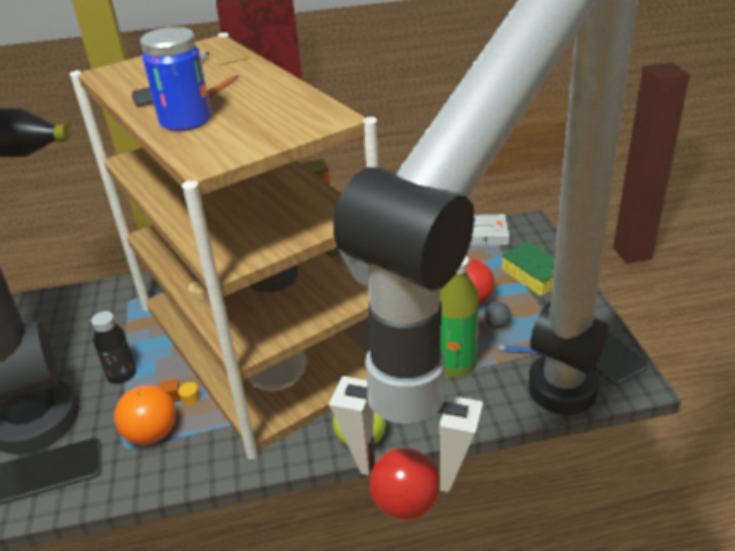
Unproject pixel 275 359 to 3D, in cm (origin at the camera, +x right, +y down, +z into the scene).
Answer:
(-11.8, 10.7, 94.6)

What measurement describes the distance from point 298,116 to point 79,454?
55.7 centimetres

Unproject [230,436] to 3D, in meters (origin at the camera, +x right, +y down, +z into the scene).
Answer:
(-0.192, 0.224, 1.040)

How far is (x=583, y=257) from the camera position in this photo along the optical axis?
877mm

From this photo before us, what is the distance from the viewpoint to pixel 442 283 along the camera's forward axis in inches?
21.73

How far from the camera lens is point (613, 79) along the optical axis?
73.2 centimetres

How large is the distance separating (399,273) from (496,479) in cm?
162.7

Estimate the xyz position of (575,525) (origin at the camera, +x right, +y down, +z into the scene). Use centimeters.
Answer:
(53.5, 64.1, 190.5)

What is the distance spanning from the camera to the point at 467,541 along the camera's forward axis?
1.888 metres

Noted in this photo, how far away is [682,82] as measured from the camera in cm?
230.9

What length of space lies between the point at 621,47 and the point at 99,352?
0.826 meters

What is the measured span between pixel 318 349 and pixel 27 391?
1.340 ft

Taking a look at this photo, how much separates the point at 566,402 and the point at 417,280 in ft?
1.856

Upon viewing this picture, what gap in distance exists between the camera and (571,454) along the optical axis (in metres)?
2.077

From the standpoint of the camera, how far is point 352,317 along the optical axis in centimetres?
99.2

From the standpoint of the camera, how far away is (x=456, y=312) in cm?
102.1

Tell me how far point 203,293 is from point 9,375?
268mm

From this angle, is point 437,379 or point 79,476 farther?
point 79,476

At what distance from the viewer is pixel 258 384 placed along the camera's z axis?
107.9 cm
